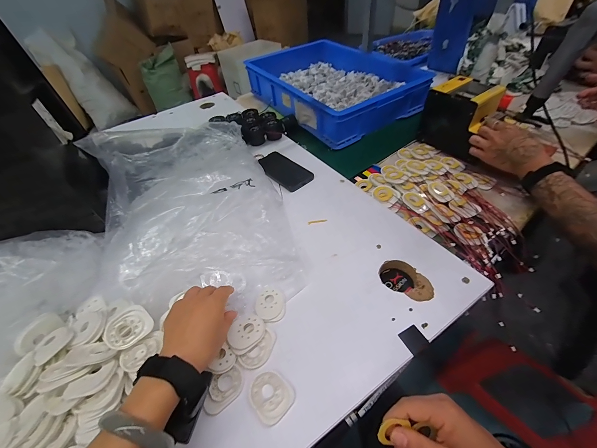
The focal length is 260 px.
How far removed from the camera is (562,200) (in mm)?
457

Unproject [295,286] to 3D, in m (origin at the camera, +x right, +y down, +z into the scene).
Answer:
(-0.005, 0.107, 0.436)

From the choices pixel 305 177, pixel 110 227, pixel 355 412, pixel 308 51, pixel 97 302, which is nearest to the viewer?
pixel 355 412

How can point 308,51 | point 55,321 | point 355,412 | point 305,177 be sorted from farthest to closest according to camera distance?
point 308,51 → point 305,177 → point 55,321 → point 355,412

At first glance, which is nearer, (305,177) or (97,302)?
(97,302)

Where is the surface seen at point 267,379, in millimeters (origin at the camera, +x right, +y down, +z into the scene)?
(-42, 209, 346)

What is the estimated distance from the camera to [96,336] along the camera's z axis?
1.221 ft

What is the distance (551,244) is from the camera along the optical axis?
1.939ft

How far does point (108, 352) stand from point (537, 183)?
781mm

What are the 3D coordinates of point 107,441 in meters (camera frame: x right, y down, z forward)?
(-0.163, 0.186, 0.220)

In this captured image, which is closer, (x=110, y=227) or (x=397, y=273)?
(x=397, y=273)

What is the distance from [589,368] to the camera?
49.0cm

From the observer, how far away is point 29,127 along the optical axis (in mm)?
427

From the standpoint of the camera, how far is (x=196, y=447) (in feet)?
1.001

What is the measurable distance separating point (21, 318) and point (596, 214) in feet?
2.929

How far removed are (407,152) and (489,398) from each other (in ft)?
2.663

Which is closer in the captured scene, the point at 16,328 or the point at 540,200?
the point at 16,328

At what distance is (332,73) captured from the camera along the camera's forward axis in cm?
111.4

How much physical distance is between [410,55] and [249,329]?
4.293 feet

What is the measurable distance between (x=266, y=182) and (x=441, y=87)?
0.531 metres

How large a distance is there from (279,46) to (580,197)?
2.668m

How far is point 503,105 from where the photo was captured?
0.847 metres

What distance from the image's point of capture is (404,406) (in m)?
0.286
